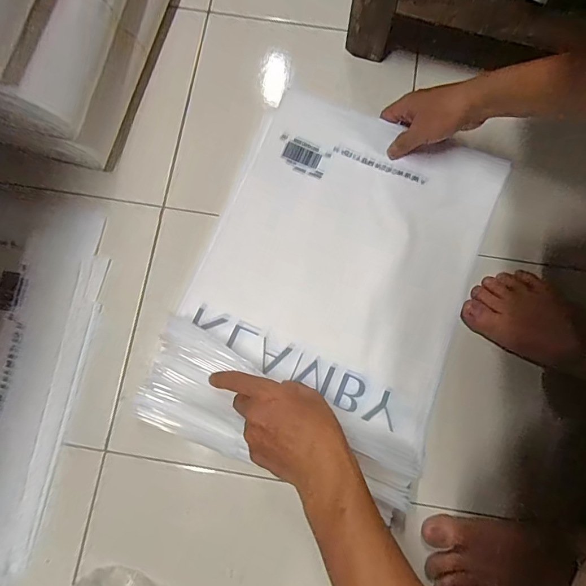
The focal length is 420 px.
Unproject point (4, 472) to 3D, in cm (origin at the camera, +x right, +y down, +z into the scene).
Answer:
(-32.2, 20.1, 46.9)

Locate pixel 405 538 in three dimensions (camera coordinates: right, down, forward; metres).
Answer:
(0.125, 0.273, 0.467)

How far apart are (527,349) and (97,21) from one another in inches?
24.25

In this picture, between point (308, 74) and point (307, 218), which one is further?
point (308, 74)

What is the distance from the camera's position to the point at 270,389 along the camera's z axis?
0.39 m

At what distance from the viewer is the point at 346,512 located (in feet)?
1.01

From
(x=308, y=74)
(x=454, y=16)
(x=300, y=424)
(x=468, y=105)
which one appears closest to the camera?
(x=300, y=424)

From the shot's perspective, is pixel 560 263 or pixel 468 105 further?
pixel 560 263

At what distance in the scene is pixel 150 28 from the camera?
54.0 cm

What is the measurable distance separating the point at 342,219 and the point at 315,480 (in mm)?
318

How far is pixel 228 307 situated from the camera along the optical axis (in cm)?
50.3

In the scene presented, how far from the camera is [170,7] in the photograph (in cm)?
57.0

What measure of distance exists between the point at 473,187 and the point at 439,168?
0.160 feet

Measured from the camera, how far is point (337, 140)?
53.8 cm

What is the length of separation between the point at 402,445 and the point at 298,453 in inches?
5.85

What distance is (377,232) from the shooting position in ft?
1.75

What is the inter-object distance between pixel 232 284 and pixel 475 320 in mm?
292

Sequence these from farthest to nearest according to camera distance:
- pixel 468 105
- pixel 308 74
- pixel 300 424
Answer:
pixel 308 74
pixel 468 105
pixel 300 424

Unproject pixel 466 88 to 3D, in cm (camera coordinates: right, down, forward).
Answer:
(17.9, -21.1, 43.3)

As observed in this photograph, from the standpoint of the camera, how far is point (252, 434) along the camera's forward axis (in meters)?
0.38

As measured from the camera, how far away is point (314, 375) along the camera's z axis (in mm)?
479

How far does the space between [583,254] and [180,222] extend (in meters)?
0.50
